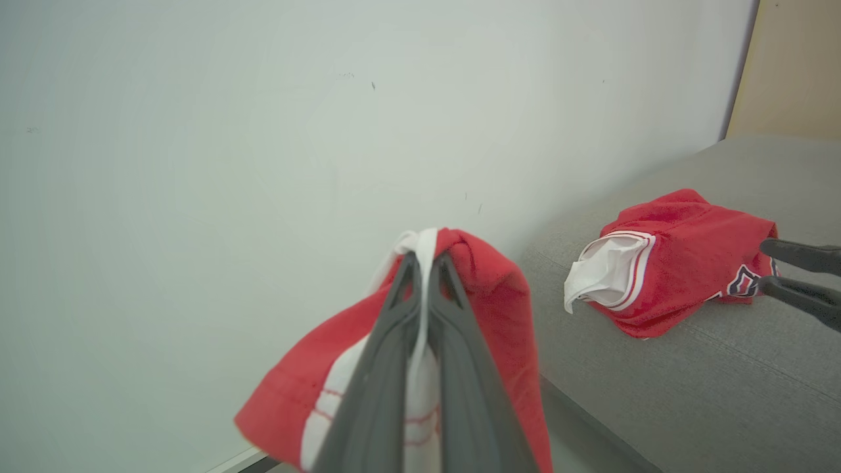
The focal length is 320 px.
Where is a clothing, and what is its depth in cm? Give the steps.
Position in the image: (673, 258)
Edges: (647, 202), (688, 315)
Apparent span = √((688 − 647)² + (315 − 202)²) = 120 px
Actual span ≈ 14.6 cm
Distance = focal length × actual span / apparent span = 320 × 14.6 / 120 = 38.9 cm
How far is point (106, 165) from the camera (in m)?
0.313
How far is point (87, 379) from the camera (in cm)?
36.5
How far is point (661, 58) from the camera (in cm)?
77.8
